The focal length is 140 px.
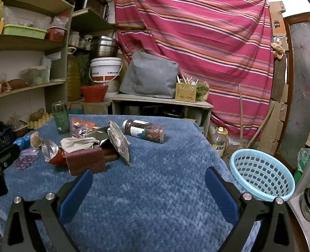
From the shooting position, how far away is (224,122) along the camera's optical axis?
4.471ft

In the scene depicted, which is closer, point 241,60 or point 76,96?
point 76,96

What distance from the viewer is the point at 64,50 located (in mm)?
714

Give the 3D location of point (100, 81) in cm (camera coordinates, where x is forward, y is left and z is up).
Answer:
(106.5, 46.6, 39.4)

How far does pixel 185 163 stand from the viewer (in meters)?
0.324

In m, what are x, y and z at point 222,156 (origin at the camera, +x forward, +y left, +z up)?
(1.283, -0.718, -0.317)

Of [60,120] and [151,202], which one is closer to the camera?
[151,202]

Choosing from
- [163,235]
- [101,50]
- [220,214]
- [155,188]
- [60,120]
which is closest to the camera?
[163,235]

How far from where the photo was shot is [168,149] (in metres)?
0.392

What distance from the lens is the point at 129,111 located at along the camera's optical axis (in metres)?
1.085

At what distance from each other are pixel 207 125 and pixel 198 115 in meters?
0.105

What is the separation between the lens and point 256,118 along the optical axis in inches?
51.81

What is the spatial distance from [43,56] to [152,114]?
1.069m

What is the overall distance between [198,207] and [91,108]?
0.894 m

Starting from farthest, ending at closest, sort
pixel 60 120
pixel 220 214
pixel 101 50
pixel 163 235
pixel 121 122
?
pixel 101 50, pixel 121 122, pixel 60 120, pixel 220 214, pixel 163 235

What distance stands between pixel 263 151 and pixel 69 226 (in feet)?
6.621

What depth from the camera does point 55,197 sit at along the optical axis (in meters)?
0.056

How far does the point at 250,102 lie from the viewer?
1.272 meters

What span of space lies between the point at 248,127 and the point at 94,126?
1.610 metres

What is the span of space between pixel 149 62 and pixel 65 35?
698 mm

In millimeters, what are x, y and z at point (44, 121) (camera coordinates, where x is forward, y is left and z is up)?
(700, 756, 34)

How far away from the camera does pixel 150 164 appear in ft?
1.037
